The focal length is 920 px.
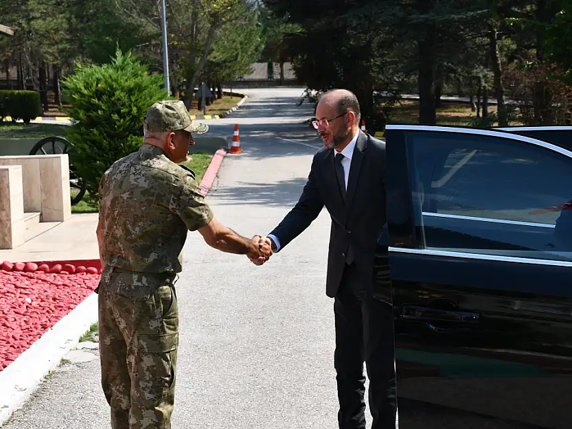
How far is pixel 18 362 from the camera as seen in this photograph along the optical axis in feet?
20.1

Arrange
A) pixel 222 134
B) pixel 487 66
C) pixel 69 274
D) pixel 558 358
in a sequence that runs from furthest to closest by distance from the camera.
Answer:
pixel 487 66
pixel 222 134
pixel 69 274
pixel 558 358

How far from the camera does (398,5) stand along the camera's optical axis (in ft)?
106

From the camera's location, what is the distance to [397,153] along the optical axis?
12.9 feet

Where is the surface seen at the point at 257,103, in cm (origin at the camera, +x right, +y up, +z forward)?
(-230, 904, 7499)

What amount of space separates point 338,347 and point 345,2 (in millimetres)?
29688

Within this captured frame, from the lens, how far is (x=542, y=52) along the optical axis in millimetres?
19585

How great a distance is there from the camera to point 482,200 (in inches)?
152

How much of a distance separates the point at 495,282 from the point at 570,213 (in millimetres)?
563

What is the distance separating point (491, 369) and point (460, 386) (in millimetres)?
139

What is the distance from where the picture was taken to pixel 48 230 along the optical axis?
12.6 meters

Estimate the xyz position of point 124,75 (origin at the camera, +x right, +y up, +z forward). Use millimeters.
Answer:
(-2547, 2189, 14458)

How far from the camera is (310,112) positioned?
57.8 meters

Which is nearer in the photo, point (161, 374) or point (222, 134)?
point (161, 374)

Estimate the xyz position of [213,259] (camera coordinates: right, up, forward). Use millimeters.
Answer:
(-846, -523, 10747)

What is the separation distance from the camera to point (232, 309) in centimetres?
815

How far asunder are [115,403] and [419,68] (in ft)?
101

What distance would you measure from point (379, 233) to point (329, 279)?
0.36 metres

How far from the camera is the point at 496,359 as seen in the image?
11.7ft

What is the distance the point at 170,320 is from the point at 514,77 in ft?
97.2

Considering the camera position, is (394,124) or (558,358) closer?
(558,358)

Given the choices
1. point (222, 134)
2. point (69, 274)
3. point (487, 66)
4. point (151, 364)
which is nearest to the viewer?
point (151, 364)

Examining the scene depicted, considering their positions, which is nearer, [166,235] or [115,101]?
[166,235]
